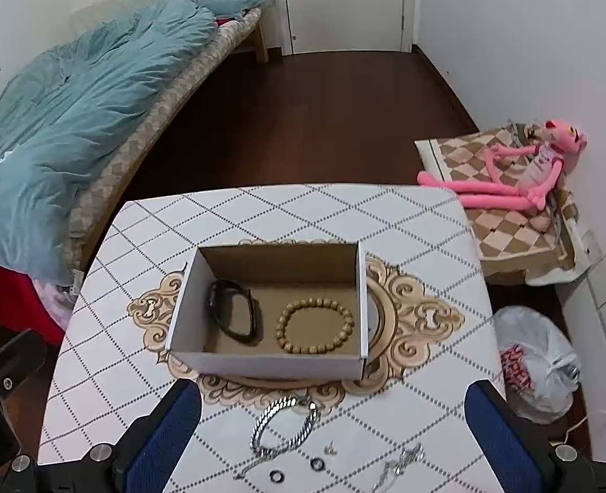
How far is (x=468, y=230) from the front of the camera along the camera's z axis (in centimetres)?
40.0

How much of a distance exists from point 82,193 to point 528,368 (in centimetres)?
95.9

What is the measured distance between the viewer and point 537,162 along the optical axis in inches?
24.89

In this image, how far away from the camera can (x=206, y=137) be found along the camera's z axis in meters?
1.463

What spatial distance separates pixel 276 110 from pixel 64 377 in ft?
4.895

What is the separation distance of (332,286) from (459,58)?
1.494 m

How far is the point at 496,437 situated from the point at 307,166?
1.205 meters

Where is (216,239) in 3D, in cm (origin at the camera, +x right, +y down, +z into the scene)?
(-11.8, -1.2, 43.9)

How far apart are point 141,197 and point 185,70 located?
54.6cm

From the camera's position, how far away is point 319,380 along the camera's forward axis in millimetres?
302

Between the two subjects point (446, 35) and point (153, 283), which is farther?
point (446, 35)

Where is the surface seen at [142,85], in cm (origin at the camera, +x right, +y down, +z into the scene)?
(-43.0, -43.9, 72.6)

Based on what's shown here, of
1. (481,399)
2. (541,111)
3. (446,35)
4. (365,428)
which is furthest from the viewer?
(446,35)

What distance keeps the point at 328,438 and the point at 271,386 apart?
3.03 inches

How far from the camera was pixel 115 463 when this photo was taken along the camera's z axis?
5.8 cm

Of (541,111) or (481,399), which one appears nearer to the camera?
(481,399)

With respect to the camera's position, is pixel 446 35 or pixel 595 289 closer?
pixel 595 289

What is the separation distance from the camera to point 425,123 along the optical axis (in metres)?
1.364

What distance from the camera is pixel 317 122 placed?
4.667ft

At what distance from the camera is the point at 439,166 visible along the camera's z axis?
812 millimetres

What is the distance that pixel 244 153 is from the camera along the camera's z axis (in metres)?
1.331

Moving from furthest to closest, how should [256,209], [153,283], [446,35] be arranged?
[446,35] → [256,209] → [153,283]

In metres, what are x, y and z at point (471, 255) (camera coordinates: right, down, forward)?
(0.209, 0.007, 0.372)
